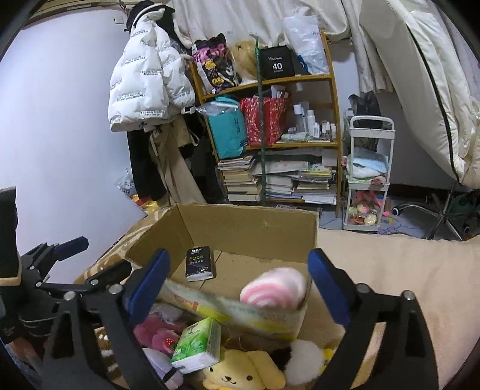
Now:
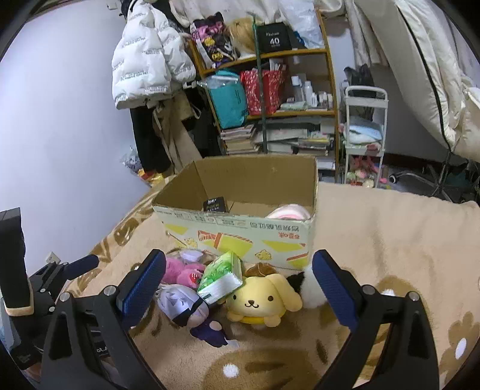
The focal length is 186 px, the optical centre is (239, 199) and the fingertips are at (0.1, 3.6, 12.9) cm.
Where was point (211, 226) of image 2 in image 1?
[187, 295]
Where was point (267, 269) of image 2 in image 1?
[249, 345]
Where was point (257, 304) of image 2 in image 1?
[234, 381]
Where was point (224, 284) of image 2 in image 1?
[198, 361]
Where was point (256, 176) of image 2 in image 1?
[246, 228]
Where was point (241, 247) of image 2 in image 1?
[221, 317]
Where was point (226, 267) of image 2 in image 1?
[201, 344]
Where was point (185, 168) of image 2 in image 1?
[166, 213]
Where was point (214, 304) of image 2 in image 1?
[189, 373]
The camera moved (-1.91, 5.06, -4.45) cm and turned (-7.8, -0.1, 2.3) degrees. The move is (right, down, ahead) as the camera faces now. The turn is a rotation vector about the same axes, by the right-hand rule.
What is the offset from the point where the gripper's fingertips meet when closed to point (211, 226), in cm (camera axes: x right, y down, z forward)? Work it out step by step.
In image 1: (187, 295)
Lens distortion: too large to triangulate
Depth by eye ≈ 24.8 cm
Right of the camera = (x - centre x) · depth / focal length = (211 - 239) · 24.8 / 186 = -3.7 cm
Down from the camera = (y - centre y) · depth / focal length = (226 - 199) · 24.8 / 186 = 3.6 cm
From the fingertips = (right, down, depth) - fingertips = (-3.7, 3.6, 24.8) - (0.1, 3.6, 12.9) = (-3.8, 0.0, 11.9) cm
Between the fingers? no
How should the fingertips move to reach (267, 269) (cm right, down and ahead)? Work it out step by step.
In image 1: (249, 345)
Lens distortion: too large to triangulate
Depth by eye ≈ 23.1 cm
Right of the camera ≈ 3.7 cm
Down from the camera ≈ 9.3 cm
From the fingertips = (right, down, depth) - fingertips = (3.7, 9.3, 23.1) - (0.1, 3.6, 12.9) = (3.6, 5.7, 10.2) cm
Between the fingers? no
